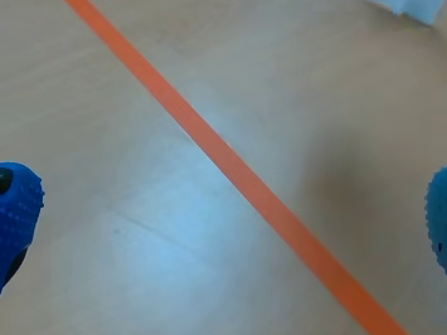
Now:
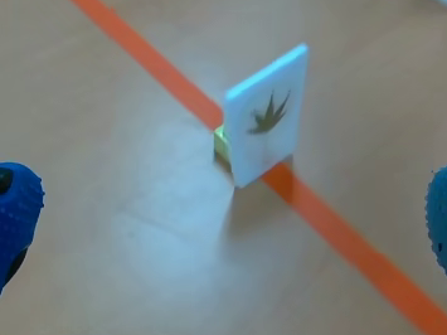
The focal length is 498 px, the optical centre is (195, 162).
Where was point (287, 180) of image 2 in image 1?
[265, 196]
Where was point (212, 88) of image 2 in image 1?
[204, 108]
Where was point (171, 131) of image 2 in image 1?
[164, 144]
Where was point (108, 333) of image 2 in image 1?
[91, 317]
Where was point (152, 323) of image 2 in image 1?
[132, 312]
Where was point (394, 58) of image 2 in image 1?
[371, 96]
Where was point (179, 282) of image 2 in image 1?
[159, 278]
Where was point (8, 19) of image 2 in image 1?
[23, 31]
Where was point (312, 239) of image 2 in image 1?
[283, 250]
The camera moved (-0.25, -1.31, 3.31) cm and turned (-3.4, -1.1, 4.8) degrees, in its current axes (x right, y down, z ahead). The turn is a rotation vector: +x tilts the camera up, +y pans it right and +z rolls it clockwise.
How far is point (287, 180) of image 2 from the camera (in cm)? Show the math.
Match in image 1: (265, 196)
Lens distortion: small
Corrected for the turn = (265, 196) rotated by (3.4, 1.1, -4.8) degrees = (276, 160)
Disparity in y = 160 − 180 = -20 px
Pixels from centre = 160 − 162 = -2 px
Depth = (focal length × move down − pixels from centre × move ahead) / disparity = (498 × (-1.31) − (-2) × 3.31) / (-20) = (-652.38 − (-6.62)) / (-20) = -645.76 / (-20) = 32.3 cm
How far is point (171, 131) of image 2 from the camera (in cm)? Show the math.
Match in image 1: (164, 144)
Lens distortion: small
Corrected for the turn = (164, 144) rotated by (3.4, 1.1, -4.8) degrees = (171, 117)
Disparity in y = 117 − 131 = -14 px
Pixels from centre = 117 − 162 = -45 px
Depth = (focal length × move down − pixels from centre × move ahead) / disparity = (498 × (-1.31) − (-45) × 3.31) / (-14) = (-652.38 − (-148.95)) / (-14) = -503.43 / (-14) = 36.0 cm
